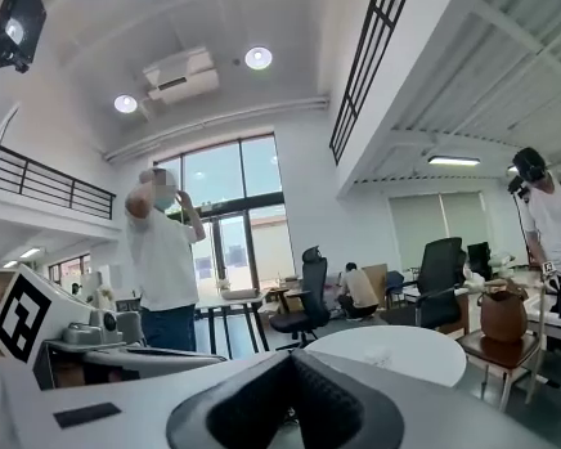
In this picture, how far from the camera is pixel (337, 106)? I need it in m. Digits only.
3.93
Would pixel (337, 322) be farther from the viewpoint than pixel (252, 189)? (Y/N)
N
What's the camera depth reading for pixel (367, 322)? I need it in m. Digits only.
2.42
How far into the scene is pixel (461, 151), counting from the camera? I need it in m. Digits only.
2.78
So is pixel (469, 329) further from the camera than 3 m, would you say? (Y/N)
N
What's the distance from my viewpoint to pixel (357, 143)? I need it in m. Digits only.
2.77
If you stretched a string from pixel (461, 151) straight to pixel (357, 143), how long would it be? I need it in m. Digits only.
2.22
